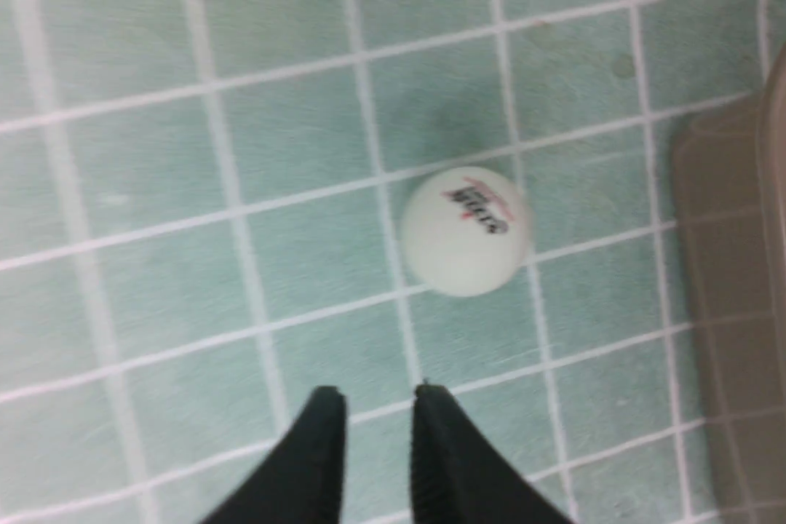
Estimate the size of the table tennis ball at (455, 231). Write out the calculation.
True size ≈ 3.8 cm
Edges: (401, 237), (530, 225)
Size in pixels = sqrt((530 - 401)^2 + (237 - 225)^2) = 130 px
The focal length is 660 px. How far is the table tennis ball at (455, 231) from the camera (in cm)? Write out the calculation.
Distance = focal length * true size / size in pixels = 660 * 3.8 / 130 = 19.3 cm
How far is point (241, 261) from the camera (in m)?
0.212
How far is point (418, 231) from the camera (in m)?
0.195
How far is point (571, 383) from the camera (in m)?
0.237
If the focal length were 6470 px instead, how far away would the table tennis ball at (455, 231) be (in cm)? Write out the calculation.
Distance = focal length * true size / size in pixels = 6470 * 3.8 / 130 = 189.1 cm
